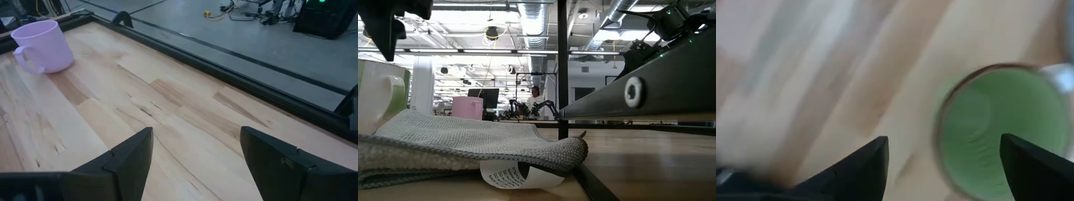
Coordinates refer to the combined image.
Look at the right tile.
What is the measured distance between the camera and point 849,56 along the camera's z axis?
239 mm

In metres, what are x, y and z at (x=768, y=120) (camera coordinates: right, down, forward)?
(-0.118, 0.019, 0.246)

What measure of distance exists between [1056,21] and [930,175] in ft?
0.66

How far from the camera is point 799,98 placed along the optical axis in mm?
244

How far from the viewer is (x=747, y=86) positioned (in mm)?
243

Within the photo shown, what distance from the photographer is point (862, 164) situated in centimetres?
7.7

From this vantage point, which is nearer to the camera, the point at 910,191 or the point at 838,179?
the point at 838,179

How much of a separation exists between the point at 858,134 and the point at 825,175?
17.8 cm

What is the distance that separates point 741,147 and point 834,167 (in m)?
0.22

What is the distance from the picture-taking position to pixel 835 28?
23.6cm

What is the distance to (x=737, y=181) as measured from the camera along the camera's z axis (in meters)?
0.23

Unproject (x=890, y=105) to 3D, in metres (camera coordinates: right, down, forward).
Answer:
(-0.004, 0.005, 0.244)

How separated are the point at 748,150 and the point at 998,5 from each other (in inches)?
10.92

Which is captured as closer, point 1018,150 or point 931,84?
point 1018,150

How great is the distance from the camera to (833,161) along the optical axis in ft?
0.82

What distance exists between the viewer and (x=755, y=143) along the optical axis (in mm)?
249

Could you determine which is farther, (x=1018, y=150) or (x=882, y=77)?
(x=882, y=77)
